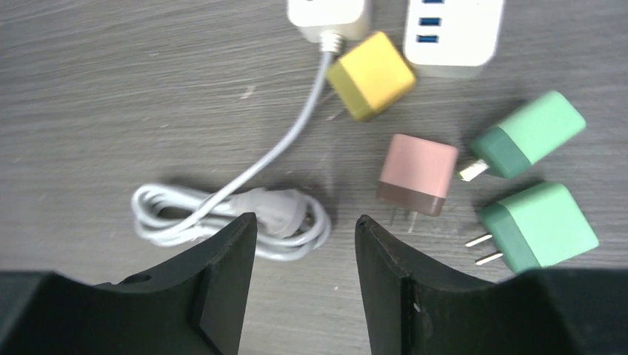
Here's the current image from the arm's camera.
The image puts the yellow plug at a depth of 19.7 cm.
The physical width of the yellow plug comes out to 4.3 cm.
